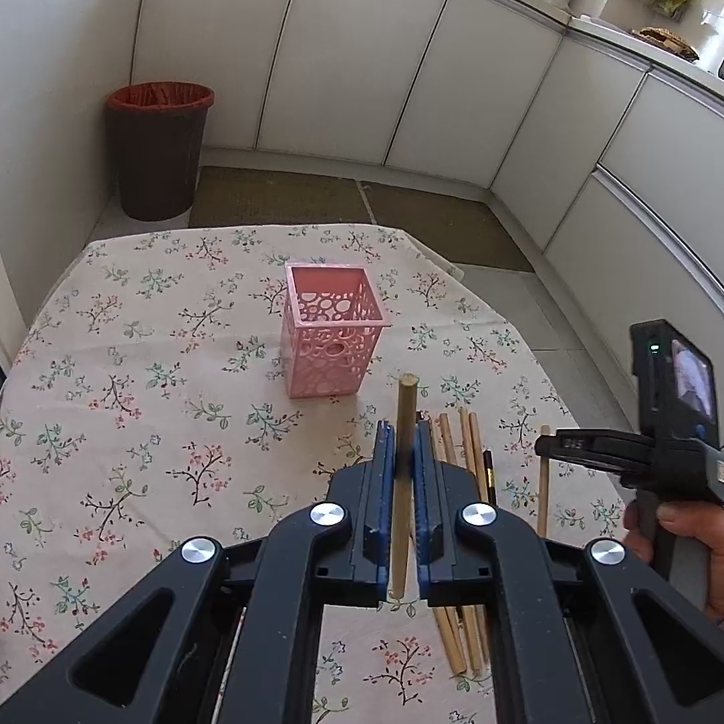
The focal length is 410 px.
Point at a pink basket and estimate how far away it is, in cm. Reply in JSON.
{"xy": [333, 331], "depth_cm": 31.7}
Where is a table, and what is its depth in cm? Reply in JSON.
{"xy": [73, 405], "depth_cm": 27.4}
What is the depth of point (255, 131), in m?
1.023
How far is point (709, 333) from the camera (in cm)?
67.5
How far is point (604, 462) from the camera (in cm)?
21.8
